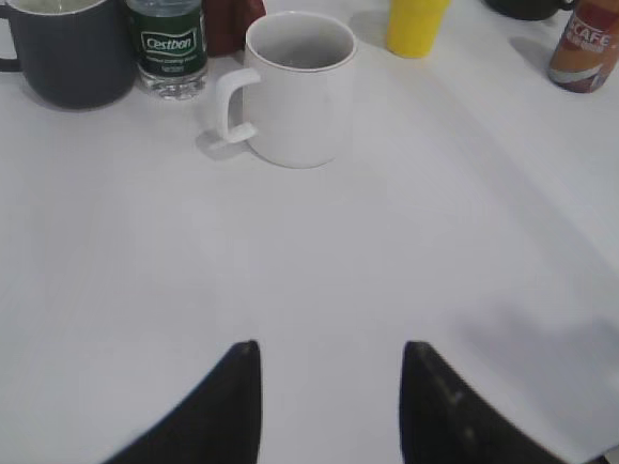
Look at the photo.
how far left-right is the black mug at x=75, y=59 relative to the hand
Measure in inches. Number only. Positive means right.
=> -7
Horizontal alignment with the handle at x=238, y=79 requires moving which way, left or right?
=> left
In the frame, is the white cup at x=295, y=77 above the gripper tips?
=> yes
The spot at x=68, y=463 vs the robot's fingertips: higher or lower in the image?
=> lower
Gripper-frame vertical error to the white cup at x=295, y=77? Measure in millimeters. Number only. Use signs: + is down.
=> -49
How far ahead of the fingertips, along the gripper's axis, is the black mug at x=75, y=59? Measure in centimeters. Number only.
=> 32
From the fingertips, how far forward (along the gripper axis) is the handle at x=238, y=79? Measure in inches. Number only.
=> 11
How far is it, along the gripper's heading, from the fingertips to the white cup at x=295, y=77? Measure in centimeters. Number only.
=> 28
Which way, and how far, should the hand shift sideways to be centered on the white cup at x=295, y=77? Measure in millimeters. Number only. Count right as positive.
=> -21
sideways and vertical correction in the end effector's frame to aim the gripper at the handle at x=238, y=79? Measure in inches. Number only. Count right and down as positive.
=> (-2, -2)
